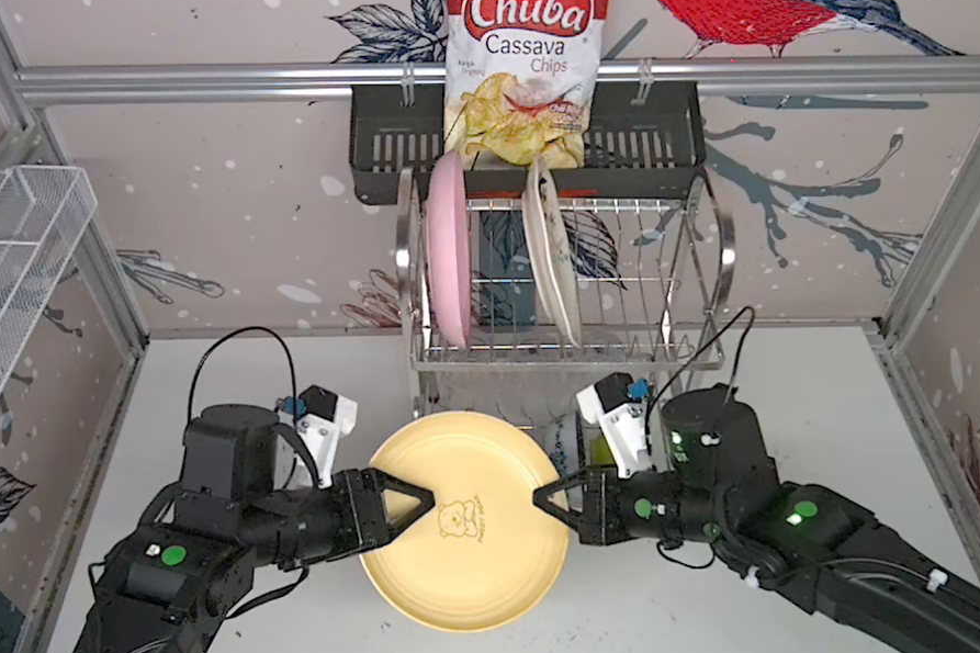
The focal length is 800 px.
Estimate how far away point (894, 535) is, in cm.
55.2
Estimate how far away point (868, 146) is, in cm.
104.7
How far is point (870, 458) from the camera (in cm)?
108.5
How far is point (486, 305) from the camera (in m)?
1.260
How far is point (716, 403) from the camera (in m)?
0.612
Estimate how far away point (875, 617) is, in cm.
52.6
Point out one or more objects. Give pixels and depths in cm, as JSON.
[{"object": "white floral plate", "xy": [545, 209], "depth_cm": 86.2}, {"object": "pink plate", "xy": [447, 220], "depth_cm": 71.2}, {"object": "red cassava chips bag", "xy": [522, 26], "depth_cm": 84.1}]
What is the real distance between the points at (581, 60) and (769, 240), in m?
0.462
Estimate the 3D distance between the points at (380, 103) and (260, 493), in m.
0.550
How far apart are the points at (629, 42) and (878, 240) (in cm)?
49.4
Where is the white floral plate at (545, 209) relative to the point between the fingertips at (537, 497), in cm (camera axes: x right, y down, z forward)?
1.7, -30.0, 9.8
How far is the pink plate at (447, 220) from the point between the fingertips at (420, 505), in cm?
25.9
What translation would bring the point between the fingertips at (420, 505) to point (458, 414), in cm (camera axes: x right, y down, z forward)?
3.4, -8.3, 1.9
